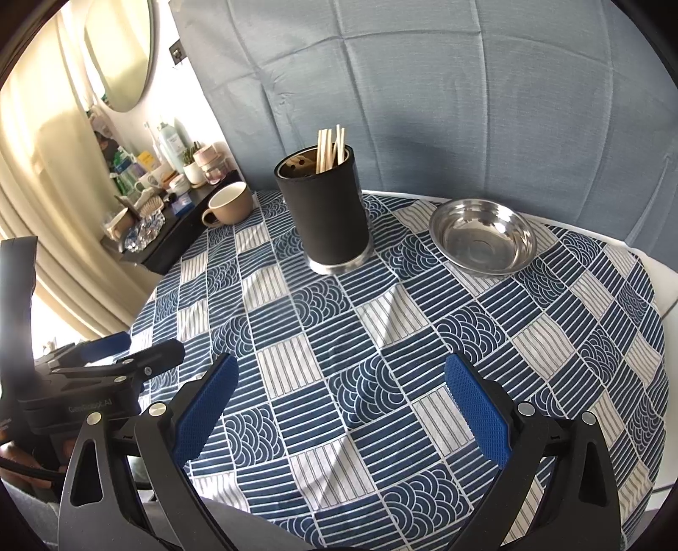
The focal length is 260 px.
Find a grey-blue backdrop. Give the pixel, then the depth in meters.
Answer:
(423, 85), 0.289 meters

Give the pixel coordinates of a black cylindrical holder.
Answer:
[326, 211]

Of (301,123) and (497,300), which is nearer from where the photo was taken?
(497,300)

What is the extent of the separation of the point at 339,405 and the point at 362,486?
0.10 metres

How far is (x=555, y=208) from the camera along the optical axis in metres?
0.33

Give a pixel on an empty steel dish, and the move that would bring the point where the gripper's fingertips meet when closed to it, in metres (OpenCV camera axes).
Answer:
[483, 235], offset (0.231, -0.110, 0.240)

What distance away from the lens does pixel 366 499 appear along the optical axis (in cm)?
19.4

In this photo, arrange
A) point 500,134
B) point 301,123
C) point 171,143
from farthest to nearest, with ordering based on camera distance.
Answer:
point 171,143
point 301,123
point 500,134

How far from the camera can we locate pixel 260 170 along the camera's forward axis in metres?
0.59

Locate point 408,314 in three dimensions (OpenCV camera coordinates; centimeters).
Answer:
(8.9, 4.2, 32.5)

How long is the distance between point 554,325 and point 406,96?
39.1 centimetres

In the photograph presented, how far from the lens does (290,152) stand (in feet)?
1.66

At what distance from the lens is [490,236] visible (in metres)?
0.36

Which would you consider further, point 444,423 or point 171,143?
point 171,143

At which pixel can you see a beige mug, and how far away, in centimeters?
(229, 203), 50.4 centimeters

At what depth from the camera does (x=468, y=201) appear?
372 millimetres

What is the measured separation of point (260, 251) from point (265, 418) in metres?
0.30

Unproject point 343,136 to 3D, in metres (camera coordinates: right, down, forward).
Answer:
(0.006, -0.194, 0.311)

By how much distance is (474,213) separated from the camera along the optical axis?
37.5 cm

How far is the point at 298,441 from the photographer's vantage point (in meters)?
0.25

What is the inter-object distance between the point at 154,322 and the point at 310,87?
531 mm
